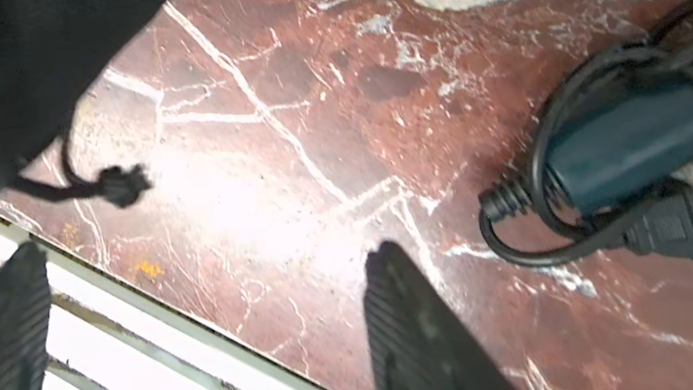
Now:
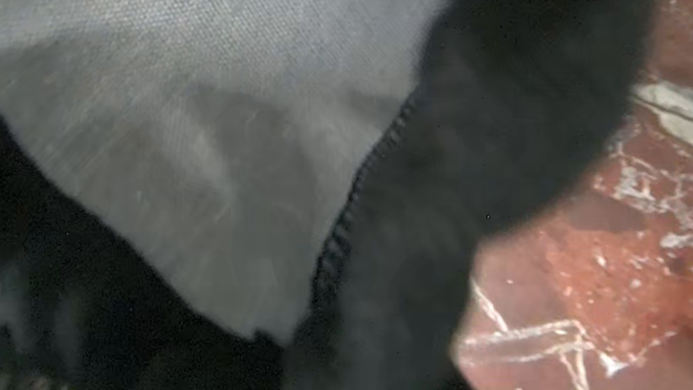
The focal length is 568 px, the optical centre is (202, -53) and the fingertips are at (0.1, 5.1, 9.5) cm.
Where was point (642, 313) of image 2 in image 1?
[440, 154]
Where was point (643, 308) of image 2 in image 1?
[440, 150]
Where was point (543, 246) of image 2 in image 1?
[357, 123]
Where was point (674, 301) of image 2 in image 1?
[460, 137]
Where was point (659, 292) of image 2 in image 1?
[448, 133]
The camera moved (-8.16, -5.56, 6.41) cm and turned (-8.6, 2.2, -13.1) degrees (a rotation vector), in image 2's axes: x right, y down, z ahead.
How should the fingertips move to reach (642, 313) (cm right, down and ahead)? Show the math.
Same point in image 1: (440, 154)
Lens distortion: small
Corrected for the turn = (440, 154) rotated by (8.6, -2.2, 13.1) degrees = (364, 103)
Parallax in x = 364 - 642 = -278 px
Pixels from centre = 364 - 202 = 162 px
Depth = (focal length * move right - pixels from centre * move ahead) / parallax = (568 * (-8.16) - 162 * 6.41) / (-278) = (-4634.88 - 1038.42) / (-278) = -5673.3 / (-278) = 20.4 cm
Right of the camera ~ 15.9 cm
Down from the camera ~ 12.3 cm
From the fingertips = (right, down, depth) - fingertips = (15.9, 12.3, 20.4) - (0.1, 5.1, 9.5) = (15.8, 7.2, 10.9) cm
Between the fingers? no
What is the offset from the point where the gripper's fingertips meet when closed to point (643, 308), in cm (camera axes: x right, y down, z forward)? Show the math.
Same point in image 1: (440, 150)
Lens distortion: small
Corrected for the turn = (440, 150) rotated by (8.6, -2.2, 13.1) degrees = (365, 99)
Parallax in x = 365 - 643 = -278 px
Pixels from centre = 365 - 202 = 163 px
Depth = (focal length * move right - pixels from centre * move ahead) / parallax = (568 * (-8.16) - 163 * 6.41) / (-278) = (-4634.88 - 1044.83) / (-278) = -5679.71 / (-278) = 20.4 cm
Right of the camera ~ 15.9 cm
Down from the camera ~ 12.1 cm
From the fingertips = (right, down, depth) - fingertips = (15.9, 12.1, 20.4) - (0.1, 5.1, 9.5) = (15.8, 7.0, 10.9) cm
Between the fingers? no
